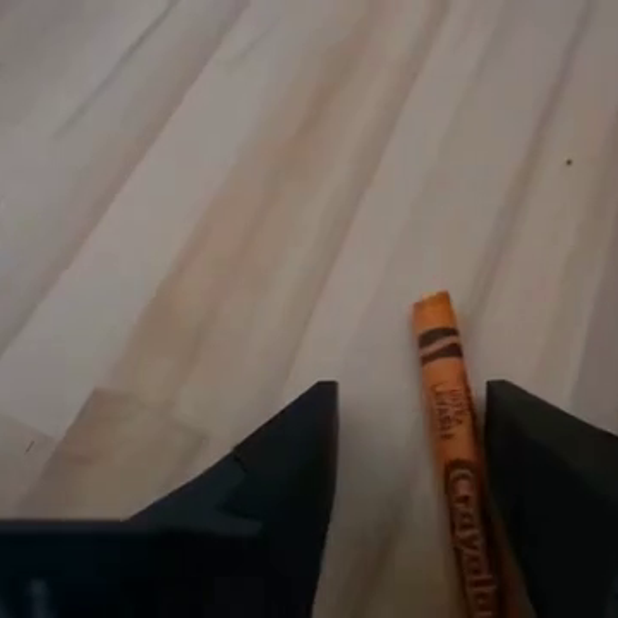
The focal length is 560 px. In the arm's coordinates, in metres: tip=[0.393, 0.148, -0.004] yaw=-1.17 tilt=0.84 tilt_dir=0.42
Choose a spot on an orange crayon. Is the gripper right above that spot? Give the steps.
Orange crayon: pixel (448, 404)
Going straight down, the gripper lands at: (422, 410)
Error right in the picture ~ 0.004 m
Error up in the picture ~ -0.001 m
Picture right, in the arm's axes = (cos(yaw), sin(yaw)) = (cos(-1.17), sin(-1.17)) = (0.390, -0.921)
Picture up, in the arm's axes = (-sin(yaw), cos(yaw)) = (0.921, 0.390)
Move = error right * picture right + error up * picture up = 0.004 * (0.390, -0.921) + (-0.001) * (0.921, 0.390) = (0.001, -0.004) m
New position = tip + move = (0.393, 0.148) + (0.001, -0.004) = (0.394, 0.144) m
Length of the move = sqrt(0.001**2 + (-0.004)**2) = 0.004 m
Lined up (within 0.02 m)? 0.004 < 0.02, so yes
